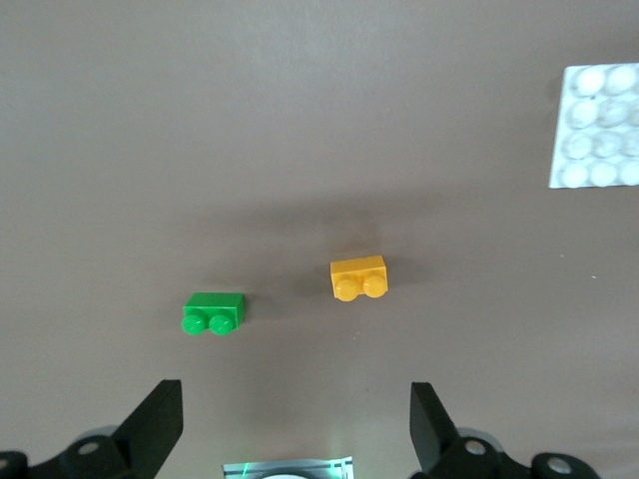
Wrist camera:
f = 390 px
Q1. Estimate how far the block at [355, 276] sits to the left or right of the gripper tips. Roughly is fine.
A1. right 5 cm

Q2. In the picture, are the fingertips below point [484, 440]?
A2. no

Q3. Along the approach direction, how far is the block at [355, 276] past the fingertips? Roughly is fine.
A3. 27 cm

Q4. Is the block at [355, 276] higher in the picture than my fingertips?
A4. yes

